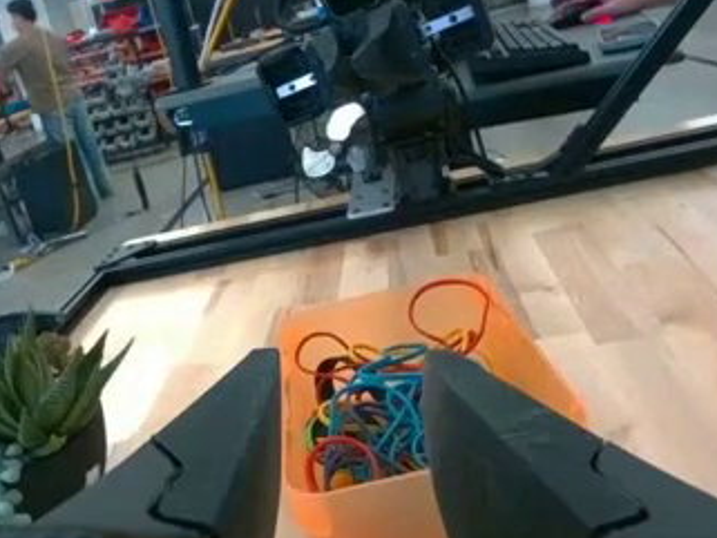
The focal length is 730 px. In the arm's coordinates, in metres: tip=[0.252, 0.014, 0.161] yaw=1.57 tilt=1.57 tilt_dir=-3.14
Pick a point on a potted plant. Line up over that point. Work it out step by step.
Potted plant: at (10, 434)
Going straight down, the gripper lands: below the image
Error right in the image ≈ -0.172 m
Error up in the image ≈ 0.194 m
Image right, in the arm's axes = (cos(yaw), sin(yaw)) = (cos(1.57), sin(1.57)) = (0.001, 1.000)
Image up, in the arm's axes = (-sin(yaw), cos(yaw)) = (-1.000, 0.001)
Move = error right × image right + error up × image up = -0.172 × (0.001, 1.000) + 0.194 × (-1.000, 0.001) = (-0.194, -0.172) m
New position = tip + move = (0.252, 0.014) + (-0.194, -0.172) = (0.058, -0.158) m
Length of the move = √((-0.194)² + (-0.172)²) = 0.259 m
Already lined up (within 0.02 m)? 0.259 ≥ 0.02, so no
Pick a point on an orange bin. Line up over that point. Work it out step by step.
Orange bin: at (374, 527)
Going straight down, the gripper lands: below the image
Error right in the image ≈ -0.010 m
Error up in the image ≈ 0.103 m
Image right, in the arm's axes = (cos(yaw), sin(yaw)) = (cos(1.57), sin(1.57)) = (0.001, 1.000)
Image up, in the arm's axes = (-sin(yaw), cos(yaw)) = (-1.000, 0.001)
Move = error right × image right + error up × image up = -0.010 × (0.001, 1.000) + 0.103 × (-1.000, 0.001) = (-0.103, -0.010) m
New position = tip + move = (0.252, 0.014) + (-0.103, -0.010) = (0.149, 0.004) m
Length of the move = √((-0.103)² + (-0.010)²) = 0.103 m
Already lined up (within 0.02 m)? 0.103 ≥ 0.02, so no
